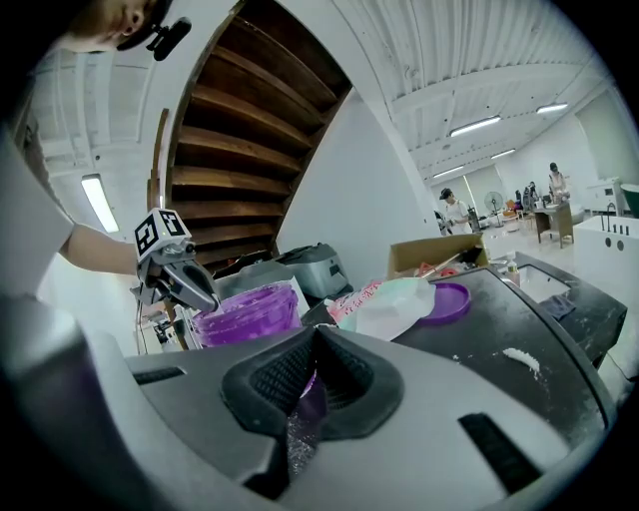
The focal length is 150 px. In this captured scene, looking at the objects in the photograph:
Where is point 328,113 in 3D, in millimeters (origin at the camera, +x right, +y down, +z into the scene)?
(90, -1430, 1212)

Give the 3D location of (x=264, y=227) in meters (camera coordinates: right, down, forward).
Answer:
(-0.704, -0.320, 1.805)

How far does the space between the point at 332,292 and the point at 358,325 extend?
0.907m

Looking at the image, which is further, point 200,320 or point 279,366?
point 200,320

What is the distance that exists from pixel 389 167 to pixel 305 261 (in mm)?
1088

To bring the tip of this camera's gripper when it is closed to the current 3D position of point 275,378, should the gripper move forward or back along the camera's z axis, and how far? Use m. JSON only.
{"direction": "back", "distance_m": 0.043}

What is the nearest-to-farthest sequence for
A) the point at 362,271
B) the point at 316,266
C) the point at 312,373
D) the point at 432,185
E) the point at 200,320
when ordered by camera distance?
the point at 312,373 → the point at 200,320 → the point at 316,266 → the point at 362,271 → the point at 432,185

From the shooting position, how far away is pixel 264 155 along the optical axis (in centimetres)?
111.2

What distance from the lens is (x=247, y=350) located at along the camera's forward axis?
68mm

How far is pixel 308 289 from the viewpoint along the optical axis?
1.119 meters

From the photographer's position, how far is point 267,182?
1.385 m

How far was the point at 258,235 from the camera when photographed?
1719 millimetres

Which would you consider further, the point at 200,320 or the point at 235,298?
the point at 235,298

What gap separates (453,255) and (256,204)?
5.686 feet

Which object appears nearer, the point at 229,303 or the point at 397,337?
the point at 397,337

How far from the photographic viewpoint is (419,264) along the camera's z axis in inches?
31.49

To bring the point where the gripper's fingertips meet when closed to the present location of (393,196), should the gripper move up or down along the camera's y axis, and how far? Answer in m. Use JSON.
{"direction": "up", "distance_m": 0.540}

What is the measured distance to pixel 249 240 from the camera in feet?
5.816

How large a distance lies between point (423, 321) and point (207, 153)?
1383 mm

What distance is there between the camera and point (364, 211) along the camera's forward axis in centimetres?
131.2

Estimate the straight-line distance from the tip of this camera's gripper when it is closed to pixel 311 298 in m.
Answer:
1.068

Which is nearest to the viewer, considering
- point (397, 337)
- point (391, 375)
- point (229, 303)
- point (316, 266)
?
point (391, 375)

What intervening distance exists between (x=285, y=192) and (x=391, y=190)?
3.605ft

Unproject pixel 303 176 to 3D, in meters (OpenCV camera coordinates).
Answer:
(-0.190, -0.846, 1.551)

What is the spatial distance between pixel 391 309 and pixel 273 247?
1962mm

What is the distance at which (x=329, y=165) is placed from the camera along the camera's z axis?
1378 mm

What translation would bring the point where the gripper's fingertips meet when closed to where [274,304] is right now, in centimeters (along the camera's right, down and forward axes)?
(-5.1, 1.4, 7.4)
